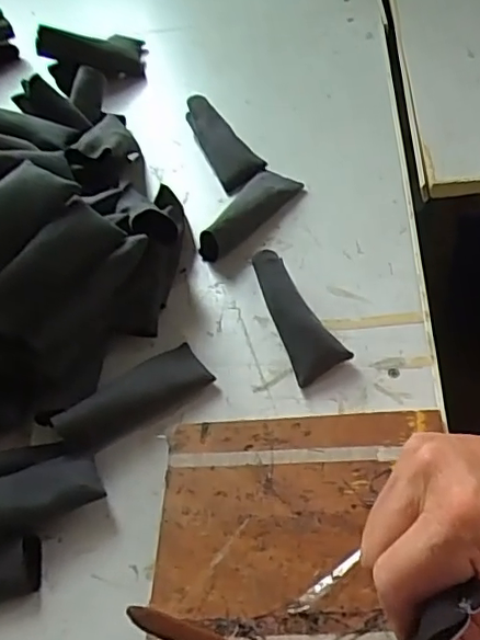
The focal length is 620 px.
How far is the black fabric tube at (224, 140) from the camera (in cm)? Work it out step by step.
Opposite edges: (188, 98), (248, 180)
True size ≈ 9.3 cm
Size in pixels = √((248 - 188)² + (180 - 98)²) = 102 px
Depth = focal length · true size / size in pixels = 620 · 9.3 / 102 = 56.5 cm
